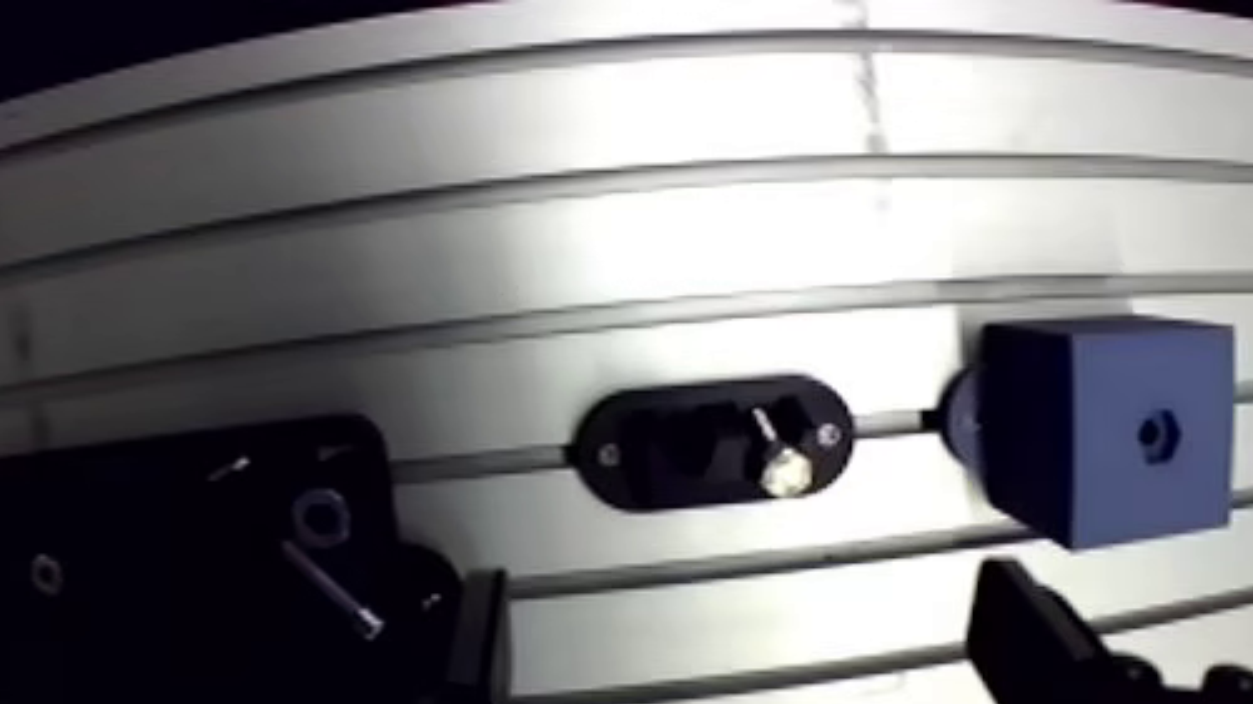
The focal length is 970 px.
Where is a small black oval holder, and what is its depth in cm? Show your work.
Location: (650, 452)
Endpoints: (567, 457), (856, 430)
Size in the image = √((856 − 567)² + (457 − 430)²) = 290 px
Real size ≈ 10.8 cm
Depth = focal length × real size ÷ size in the image = 970 × 10.8 ÷ 290 = 36.1 cm
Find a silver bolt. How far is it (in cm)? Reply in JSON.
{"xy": [783, 459], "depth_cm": 30.7}
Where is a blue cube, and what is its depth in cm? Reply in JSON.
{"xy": [1098, 427], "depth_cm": 28.7}
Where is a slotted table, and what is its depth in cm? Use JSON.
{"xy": [519, 224], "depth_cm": 33.9}
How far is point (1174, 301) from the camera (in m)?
0.35
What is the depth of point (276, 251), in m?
0.34
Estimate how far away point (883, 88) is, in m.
0.33
